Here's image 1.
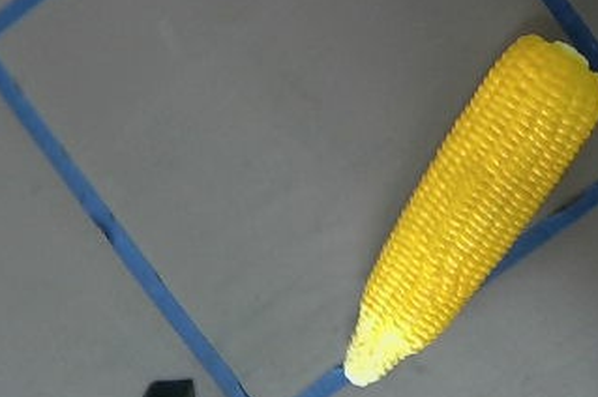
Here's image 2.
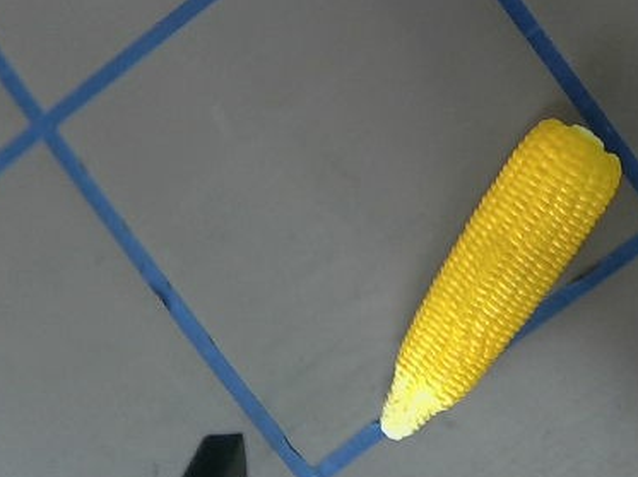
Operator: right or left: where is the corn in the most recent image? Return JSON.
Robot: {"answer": "right"}
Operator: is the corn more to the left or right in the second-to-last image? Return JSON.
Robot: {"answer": "right"}
